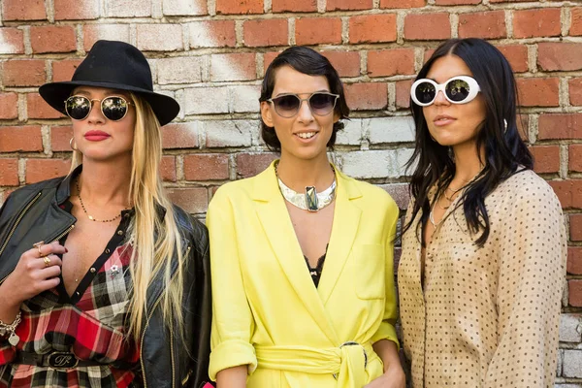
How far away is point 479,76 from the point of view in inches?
101

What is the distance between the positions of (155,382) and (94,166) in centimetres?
94

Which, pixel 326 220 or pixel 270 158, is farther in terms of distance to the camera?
pixel 270 158

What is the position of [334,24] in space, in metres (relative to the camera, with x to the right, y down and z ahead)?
(0.21, -0.82, 3.31)

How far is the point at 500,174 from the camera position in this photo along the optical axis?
252 cm

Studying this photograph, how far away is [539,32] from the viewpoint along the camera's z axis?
10.6ft

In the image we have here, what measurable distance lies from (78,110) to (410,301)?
1554 mm

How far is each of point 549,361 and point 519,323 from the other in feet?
0.59

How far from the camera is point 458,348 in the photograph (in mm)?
2471

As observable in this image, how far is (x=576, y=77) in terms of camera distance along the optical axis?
127 inches

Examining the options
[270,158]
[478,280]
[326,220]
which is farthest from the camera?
[270,158]

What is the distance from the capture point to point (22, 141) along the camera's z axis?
3.37 metres

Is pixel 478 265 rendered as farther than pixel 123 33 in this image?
No

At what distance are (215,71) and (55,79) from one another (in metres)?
0.79

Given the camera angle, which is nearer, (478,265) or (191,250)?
(478,265)

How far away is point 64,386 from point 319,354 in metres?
1.00

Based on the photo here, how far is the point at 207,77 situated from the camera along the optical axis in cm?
336

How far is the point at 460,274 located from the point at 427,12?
1.43 meters

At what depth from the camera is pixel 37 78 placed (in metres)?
3.35

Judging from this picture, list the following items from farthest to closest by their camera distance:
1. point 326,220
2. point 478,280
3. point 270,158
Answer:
point 270,158 → point 326,220 → point 478,280

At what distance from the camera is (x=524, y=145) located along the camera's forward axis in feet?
8.57

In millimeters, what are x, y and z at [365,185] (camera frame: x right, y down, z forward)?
(326, -36, 2986)

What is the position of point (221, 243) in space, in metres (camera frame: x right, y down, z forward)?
(-0.28, 0.20, 2.75)
